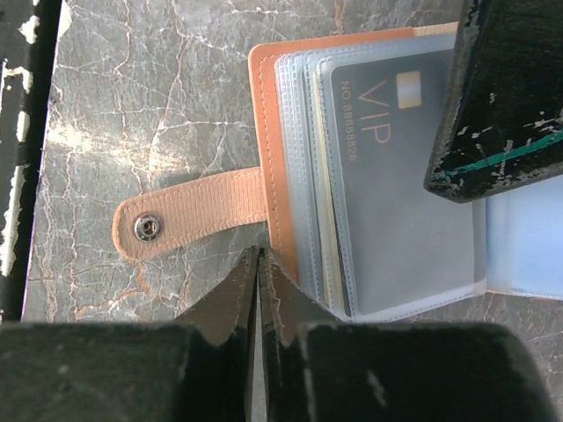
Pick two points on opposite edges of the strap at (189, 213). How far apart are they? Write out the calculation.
Actual size ~ 2.2 cm
Opposite edges: (181, 183), (197, 239)
Size in pixels = sqrt((197 - 181)**2 + (239 - 183)**2) = 58 px
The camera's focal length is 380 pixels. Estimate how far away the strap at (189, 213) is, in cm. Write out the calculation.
Depth = focal length * actual size / size in pixels = 380 * 2.2 / 58 = 14.4 cm
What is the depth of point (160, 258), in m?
0.154
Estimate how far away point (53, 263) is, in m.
0.153
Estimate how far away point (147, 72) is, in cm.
13.6
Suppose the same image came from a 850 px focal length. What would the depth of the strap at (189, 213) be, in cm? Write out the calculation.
Depth = focal length * actual size / size in pixels = 850 * 2.2 / 58 = 32.2 cm
